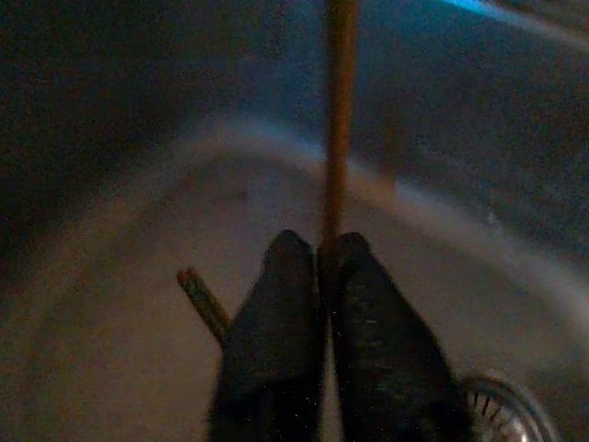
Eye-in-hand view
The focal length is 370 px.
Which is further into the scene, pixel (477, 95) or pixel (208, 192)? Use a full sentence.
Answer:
As for pixel (477, 95) and pixel (208, 192), the farther away is pixel (208, 192).
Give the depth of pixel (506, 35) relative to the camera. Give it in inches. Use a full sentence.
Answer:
The distance from the camera to pixel (506, 35) is 8.7 inches.
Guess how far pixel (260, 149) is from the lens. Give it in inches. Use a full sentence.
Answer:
Looking through the camera, pixel (260, 149) is about 12.6 inches away.
